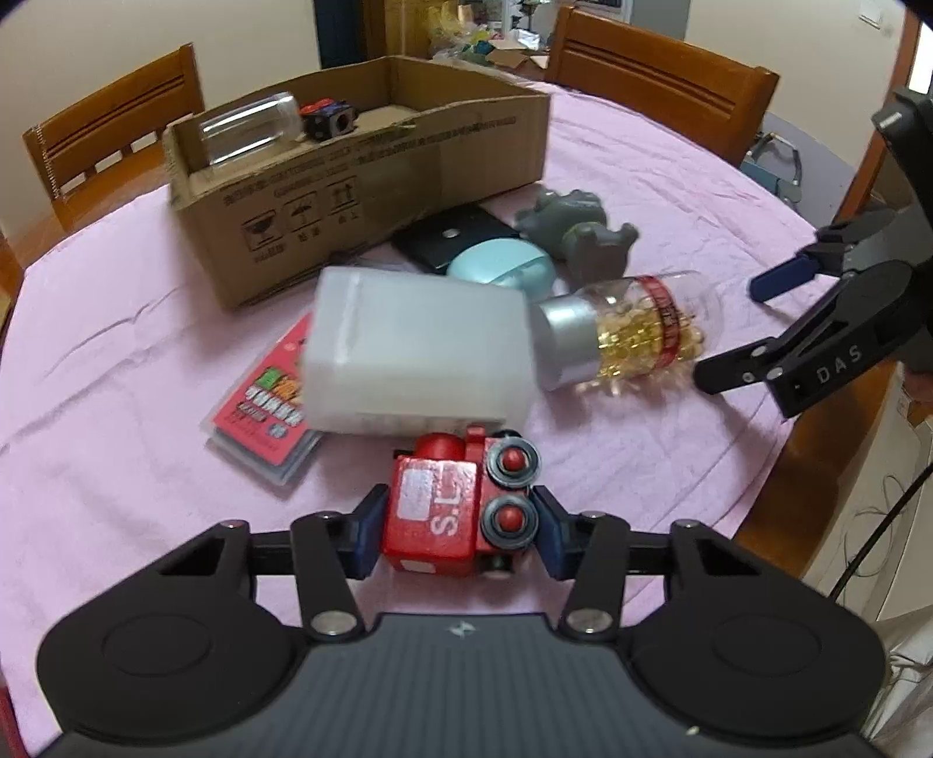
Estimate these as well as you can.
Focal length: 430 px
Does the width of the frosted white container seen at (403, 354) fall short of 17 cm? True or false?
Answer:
true
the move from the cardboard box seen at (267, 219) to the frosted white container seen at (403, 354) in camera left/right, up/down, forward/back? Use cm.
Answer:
right by 8.1 cm / down by 7.7 cm / back by 4.9 cm
